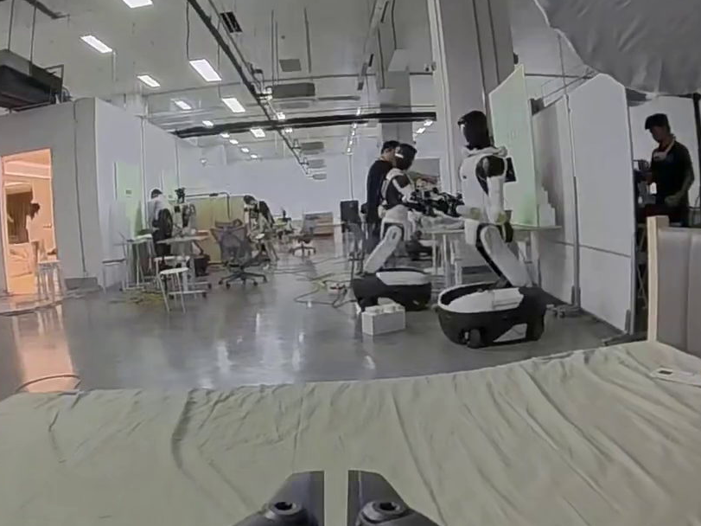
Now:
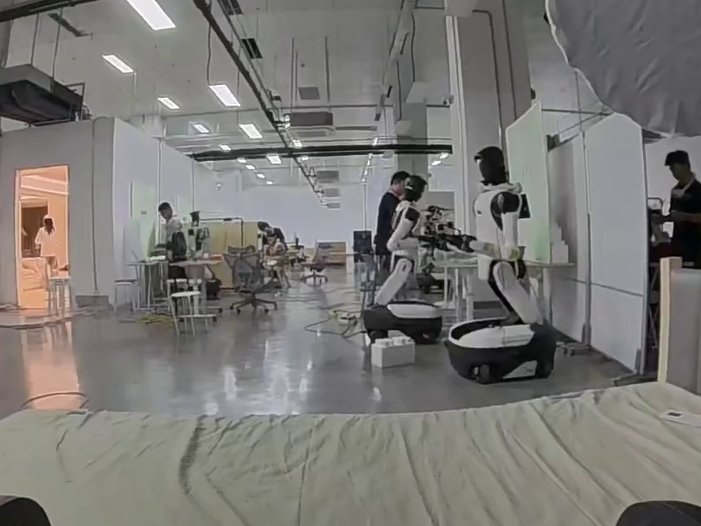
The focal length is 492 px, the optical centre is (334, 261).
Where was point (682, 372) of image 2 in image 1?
[672, 331]
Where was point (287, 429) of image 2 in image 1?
[278, 398]
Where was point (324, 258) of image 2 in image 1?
[312, 229]
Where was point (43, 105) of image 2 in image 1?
[23, 89]
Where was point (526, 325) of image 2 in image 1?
[515, 289]
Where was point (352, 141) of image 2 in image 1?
[335, 111]
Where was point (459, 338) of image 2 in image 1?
[449, 304]
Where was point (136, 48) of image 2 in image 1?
[113, 28]
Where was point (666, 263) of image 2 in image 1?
[653, 222]
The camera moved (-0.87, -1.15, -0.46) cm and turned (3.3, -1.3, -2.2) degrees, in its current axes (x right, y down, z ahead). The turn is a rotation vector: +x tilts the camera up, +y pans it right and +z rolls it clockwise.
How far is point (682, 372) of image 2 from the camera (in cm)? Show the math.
In image 1: (672, 331)
Lens distortion: too large to triangulate
Depth ~ 118.2 cm
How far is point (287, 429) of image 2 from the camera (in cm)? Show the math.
In image 1: (278, 398)
Lens distortion: small
Without the rotation = (278, 398) rotated by (-3.3, 1.3, 2.2) degrees = (283, 427)
Shift in x = 283 - 287 = -4 px, too small to triangulate
Depth ~ 116.7 cm
